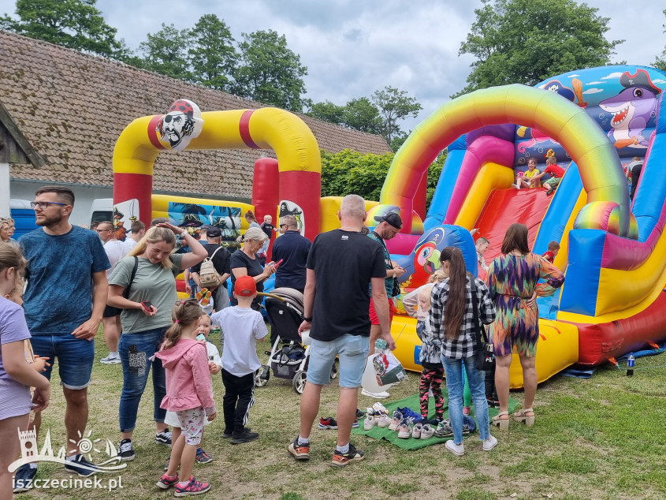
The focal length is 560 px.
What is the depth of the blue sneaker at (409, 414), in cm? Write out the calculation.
Edges: (397, 408), (420, 421)
Physical span across the view ≈ 19.3 cm
Span in pixels = √((420 − 397)² + (421 − 408)²) = 26 px
Depth = focal length × physical span / span in pixels = 560 × 19.3 / 26 = 415.7 cm
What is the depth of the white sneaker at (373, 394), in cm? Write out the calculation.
Edges: (361, 392), (389, 395)
Physical span across the view ≈ 24.3 cm
Span in pixels = √((389 − 361)² + (395 − 392)²) = 28 px
Depth = focal length × physical span / span in pixels = 560 × 24.3 / 28 = 486.0 cm
